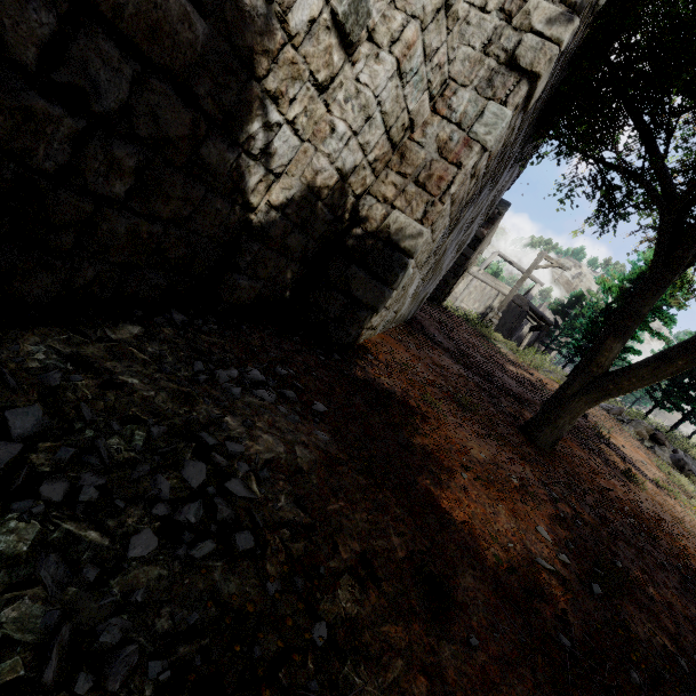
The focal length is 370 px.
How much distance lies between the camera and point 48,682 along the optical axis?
3.55 ft

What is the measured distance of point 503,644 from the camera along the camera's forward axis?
220 cm

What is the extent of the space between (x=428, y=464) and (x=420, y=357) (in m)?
3.87

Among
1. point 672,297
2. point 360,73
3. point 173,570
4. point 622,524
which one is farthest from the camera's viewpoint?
point 672,297

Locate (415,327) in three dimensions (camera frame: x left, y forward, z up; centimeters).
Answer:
(-174, 951, 53)

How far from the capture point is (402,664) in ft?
5.82

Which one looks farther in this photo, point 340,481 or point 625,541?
point 625,541

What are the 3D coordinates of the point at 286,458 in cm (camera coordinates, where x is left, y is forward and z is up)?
(41, 242, -73)

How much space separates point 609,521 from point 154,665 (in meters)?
5.19

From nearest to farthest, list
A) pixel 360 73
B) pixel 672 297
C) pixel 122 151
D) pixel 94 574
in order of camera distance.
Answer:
pixel 94 574 < pixel 122 151 < pixel 360 73 < pixel 672 297

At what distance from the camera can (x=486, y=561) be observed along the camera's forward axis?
270 cm

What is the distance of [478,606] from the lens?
7.66 ft

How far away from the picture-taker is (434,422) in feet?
14.8

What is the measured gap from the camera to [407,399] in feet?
15.7

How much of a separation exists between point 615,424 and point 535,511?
10661 mm

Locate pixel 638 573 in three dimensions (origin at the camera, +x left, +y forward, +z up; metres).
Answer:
(-3.05, 3.95, -2.37)

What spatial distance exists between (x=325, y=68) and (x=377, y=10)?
2.75ft

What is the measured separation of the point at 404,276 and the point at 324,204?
1489 mm

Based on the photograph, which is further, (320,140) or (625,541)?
(625,541)

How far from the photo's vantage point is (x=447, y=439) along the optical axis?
416 cm

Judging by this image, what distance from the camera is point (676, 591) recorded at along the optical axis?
4113 mm

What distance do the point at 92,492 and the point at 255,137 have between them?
9.16 feet

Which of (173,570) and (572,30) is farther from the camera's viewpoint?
(572,30)
